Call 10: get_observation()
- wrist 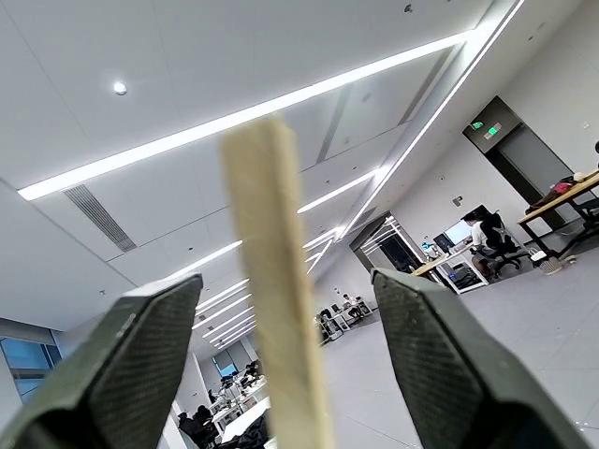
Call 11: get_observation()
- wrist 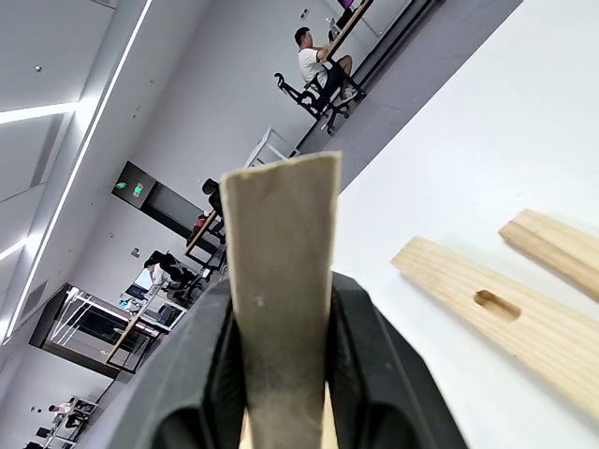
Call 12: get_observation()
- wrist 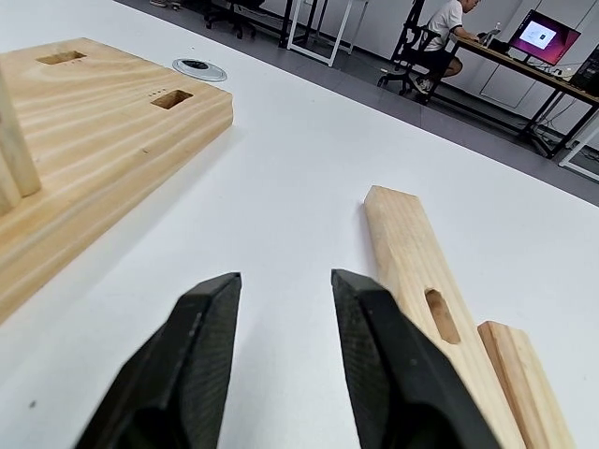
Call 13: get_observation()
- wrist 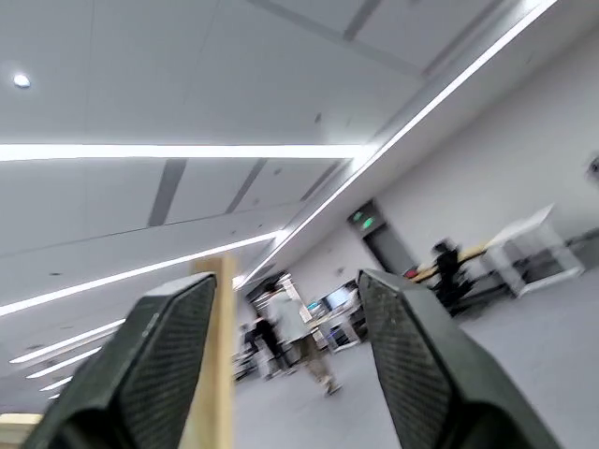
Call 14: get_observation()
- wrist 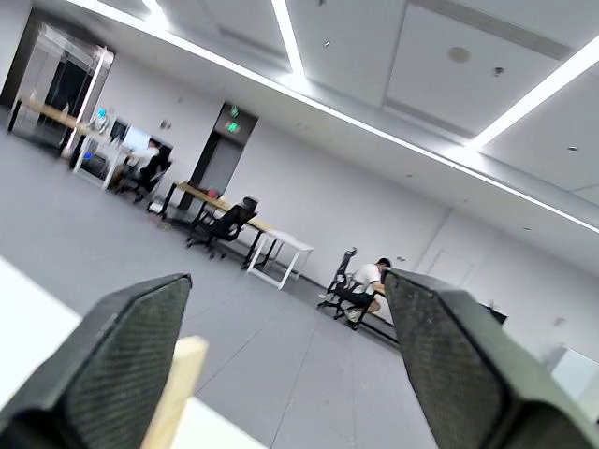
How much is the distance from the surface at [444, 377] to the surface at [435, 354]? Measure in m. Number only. 0.005
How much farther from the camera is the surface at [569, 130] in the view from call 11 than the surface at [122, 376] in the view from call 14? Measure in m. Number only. 0.157
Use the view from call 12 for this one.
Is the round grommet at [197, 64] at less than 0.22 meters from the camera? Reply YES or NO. NO.
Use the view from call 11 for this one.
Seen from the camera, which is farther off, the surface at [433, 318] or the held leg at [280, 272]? surface at [433, 318]
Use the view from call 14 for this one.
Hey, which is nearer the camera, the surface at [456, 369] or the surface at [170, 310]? surface at [456, 369]
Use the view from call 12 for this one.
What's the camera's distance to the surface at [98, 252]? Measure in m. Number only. 0.134
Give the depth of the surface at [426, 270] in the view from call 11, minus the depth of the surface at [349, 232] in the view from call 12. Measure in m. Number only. 0.056
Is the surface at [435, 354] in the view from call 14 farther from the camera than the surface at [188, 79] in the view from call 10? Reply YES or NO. NO.
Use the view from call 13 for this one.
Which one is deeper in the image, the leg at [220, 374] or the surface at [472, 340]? leg at [220, 374]
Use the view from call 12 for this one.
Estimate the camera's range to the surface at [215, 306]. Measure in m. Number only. 0.073
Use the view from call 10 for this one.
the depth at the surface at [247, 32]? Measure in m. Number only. 1.647
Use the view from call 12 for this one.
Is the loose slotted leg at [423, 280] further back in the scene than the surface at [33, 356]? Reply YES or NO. YES.
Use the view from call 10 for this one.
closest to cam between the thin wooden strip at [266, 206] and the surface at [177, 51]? thin wooden strip at [266, 206]
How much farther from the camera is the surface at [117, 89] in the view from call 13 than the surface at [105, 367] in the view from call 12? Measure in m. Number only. 1.515
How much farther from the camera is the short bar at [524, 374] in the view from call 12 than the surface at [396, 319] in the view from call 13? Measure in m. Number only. 0.059
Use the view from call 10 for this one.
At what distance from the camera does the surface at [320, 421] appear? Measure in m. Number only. 0.108
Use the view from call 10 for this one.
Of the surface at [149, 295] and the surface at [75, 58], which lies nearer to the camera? surface at [149, 295]
